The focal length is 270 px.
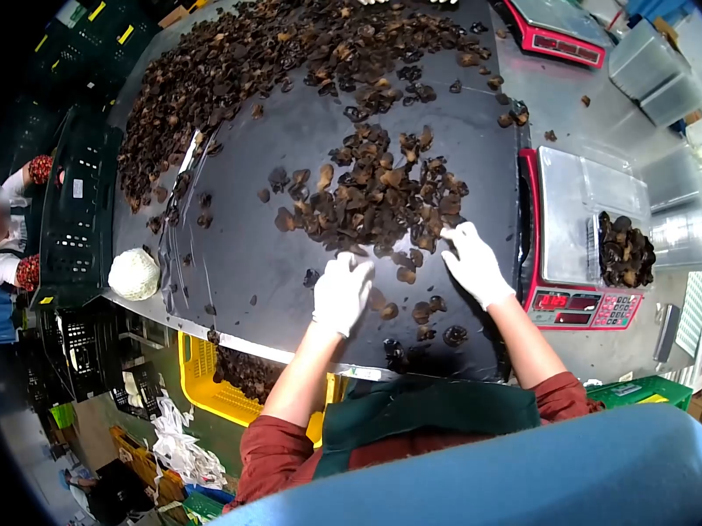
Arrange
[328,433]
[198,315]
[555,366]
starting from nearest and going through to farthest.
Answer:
1. [328,433]
2. [555,366]
3. [198,315]

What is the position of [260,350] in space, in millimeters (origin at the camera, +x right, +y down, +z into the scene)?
(-180, 167, 487)

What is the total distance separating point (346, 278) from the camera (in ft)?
1.331

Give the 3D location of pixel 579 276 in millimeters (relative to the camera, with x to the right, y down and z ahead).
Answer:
(338, 18, 297)

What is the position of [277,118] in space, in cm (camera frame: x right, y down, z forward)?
(-16.5, -30.7, 50.3)

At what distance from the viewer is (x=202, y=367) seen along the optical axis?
0.871 m

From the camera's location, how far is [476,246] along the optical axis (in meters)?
0.376

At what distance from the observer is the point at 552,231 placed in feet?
1.025

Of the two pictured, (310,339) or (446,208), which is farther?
(446,208)

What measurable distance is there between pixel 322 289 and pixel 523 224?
0.368m

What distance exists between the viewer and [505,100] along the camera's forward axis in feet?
1.393

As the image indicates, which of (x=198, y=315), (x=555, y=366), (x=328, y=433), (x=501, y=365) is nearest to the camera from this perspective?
(x=328, y=433)

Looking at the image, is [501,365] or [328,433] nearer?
[328,433]

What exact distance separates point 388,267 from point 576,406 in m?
0.356

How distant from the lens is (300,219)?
457 millimetres

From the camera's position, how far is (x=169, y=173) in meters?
0.549

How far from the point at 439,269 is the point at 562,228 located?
0.717ft

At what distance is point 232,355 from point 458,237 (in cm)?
86.7

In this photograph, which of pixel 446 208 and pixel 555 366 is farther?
pixel 446 208

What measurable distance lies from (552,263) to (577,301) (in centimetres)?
11.6

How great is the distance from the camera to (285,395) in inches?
13.28

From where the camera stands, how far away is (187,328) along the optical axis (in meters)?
0.524

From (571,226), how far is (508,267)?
0.140 meters
